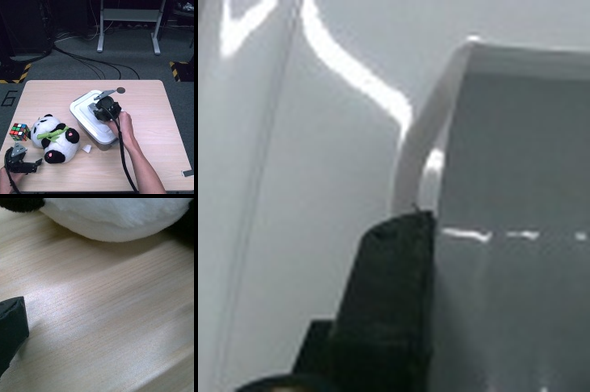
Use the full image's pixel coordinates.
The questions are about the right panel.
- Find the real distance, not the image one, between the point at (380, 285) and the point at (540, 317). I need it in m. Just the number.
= 0.019
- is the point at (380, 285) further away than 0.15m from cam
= no
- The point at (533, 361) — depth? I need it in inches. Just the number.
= 3.4
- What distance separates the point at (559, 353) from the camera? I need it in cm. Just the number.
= 8.6
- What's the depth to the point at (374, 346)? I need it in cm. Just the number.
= 7.6
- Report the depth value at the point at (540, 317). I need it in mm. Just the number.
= 88
